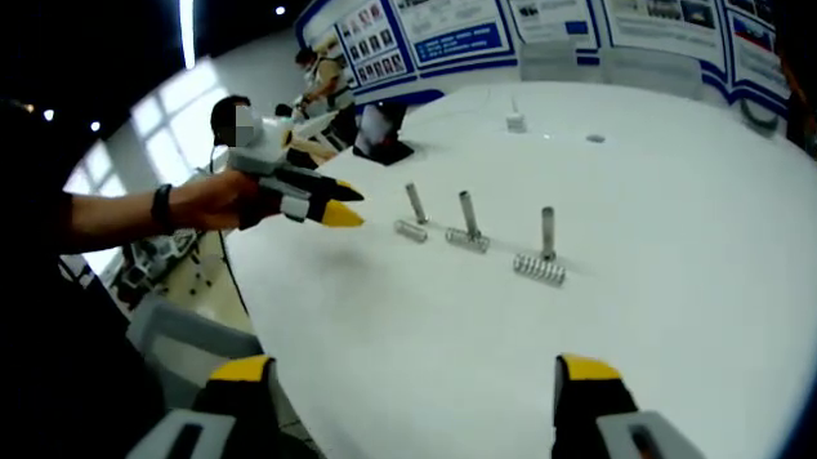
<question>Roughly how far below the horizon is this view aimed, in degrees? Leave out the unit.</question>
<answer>34</answer>
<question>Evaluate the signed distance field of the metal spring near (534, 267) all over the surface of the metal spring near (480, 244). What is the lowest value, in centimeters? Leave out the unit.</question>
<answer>4.0</answer>
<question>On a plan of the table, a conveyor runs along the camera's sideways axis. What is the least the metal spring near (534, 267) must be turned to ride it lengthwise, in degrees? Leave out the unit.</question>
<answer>43</answer>
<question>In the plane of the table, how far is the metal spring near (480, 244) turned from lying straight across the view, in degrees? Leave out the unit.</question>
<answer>44</answer>
